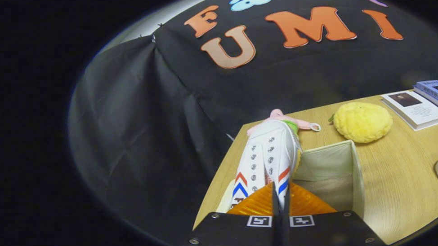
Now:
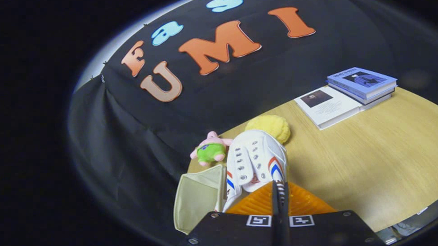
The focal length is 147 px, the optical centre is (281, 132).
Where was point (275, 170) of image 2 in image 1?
moved
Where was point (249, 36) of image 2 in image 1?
[346, 24]
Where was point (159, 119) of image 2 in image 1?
[210, 85]
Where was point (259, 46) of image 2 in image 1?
[355, 35]
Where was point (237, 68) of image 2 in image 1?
[324, 51]
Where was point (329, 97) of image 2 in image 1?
[418, 101]
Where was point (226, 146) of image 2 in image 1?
[299, 130]
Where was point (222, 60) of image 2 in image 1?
[313, 39]
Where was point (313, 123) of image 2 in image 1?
[406, 122]
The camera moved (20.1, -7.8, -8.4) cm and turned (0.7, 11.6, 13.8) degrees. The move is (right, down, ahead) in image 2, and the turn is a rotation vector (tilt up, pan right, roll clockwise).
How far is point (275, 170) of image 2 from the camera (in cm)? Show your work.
Same point in image 1: it moved, so can't triangulate
Estimated depth ~ 15.0 cm
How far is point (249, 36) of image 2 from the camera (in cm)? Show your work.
Same point in image 1: (346, 24)
Lens distortion: too large to triangulate
Estimated depth ~ 55.7 cm
